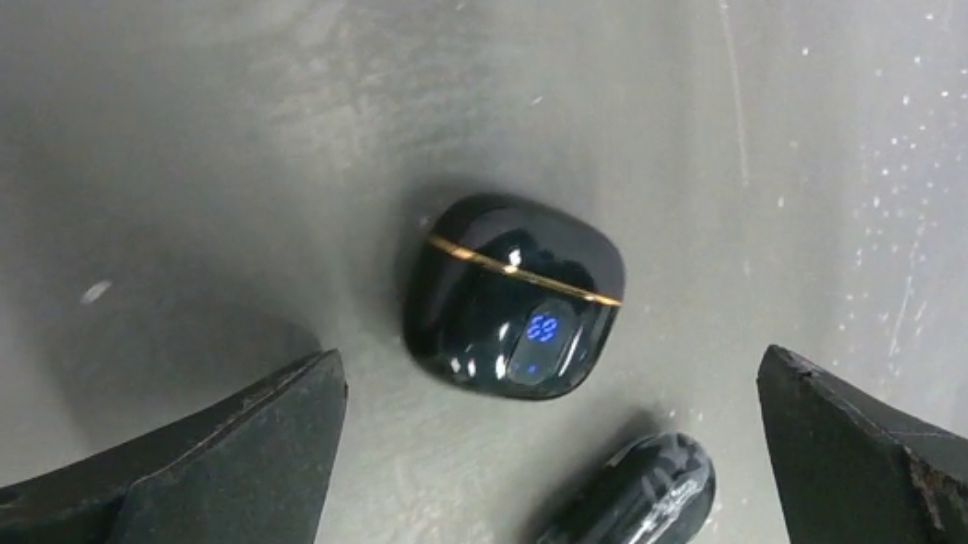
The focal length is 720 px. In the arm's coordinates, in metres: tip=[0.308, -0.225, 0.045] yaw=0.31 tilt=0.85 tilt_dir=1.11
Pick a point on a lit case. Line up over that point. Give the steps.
Lit case: at (515, 316)
Spot straight below the gripper: (523, 356)
Offset right in the image ≈ -0.002 m
Offset up in the image ≈ 0.010 m
Image right, in the arm's axes = (cos(yaw), sin(yaw)) = (cos(0.31), sin(0.31)) = (0.952, 0.305)
Image up, in the arm's axes = (-sin(yaw), cos(yaw)) = (-0.305, 0.952)
Move = offset right * image right + offset up * image up = -0.002 * (0.952, 0.305) + 0.010 * (-0.305, 0.952) = (-0.005, 0.009) m
Goal = tip + move = (0.308, -0.225) + (-0.005, 0.009) = (0.303, -0.216) m
Length of the move = sqrt((-0.005)^2 + 0.009^2) = 0.010 m
Lined up before the move (within 0.02 m)? 0.010 < 0.02, so yes
